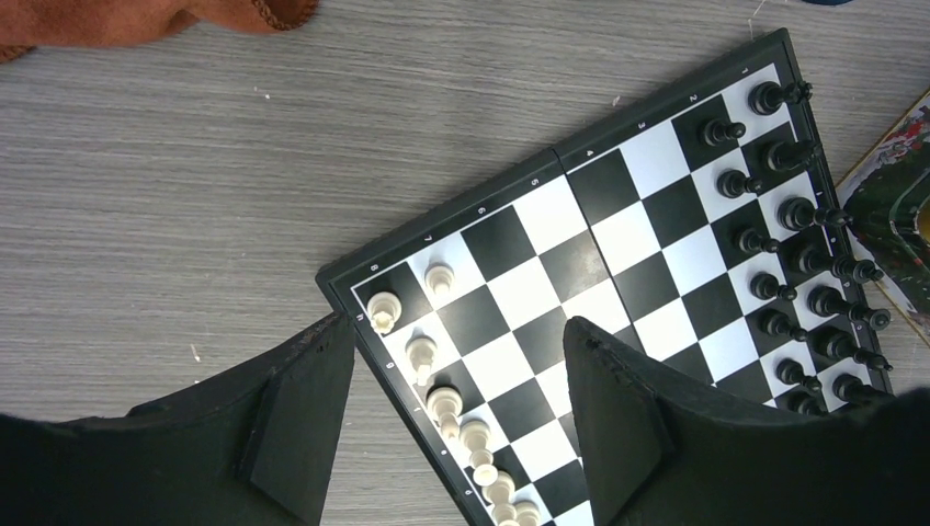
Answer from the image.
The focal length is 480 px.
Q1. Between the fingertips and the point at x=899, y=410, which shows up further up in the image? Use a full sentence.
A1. In the image, the fingertips appear further up.

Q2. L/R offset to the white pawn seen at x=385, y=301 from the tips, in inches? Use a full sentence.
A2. The arm's lateral step to align the jaws with the white pawn seen at x=385, y=301 is 1.5in to the left.

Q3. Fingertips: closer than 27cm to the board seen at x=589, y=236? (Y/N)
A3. Y.

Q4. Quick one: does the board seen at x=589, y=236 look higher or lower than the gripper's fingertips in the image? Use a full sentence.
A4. In the image, the board seen at x=589, y=236 appears higher than the gripper's fingertips.

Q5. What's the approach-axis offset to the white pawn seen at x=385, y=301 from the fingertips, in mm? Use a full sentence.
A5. The remaining forward travel before the fingers are even with the white pawn seen at x=385, y=301 is 60mm.

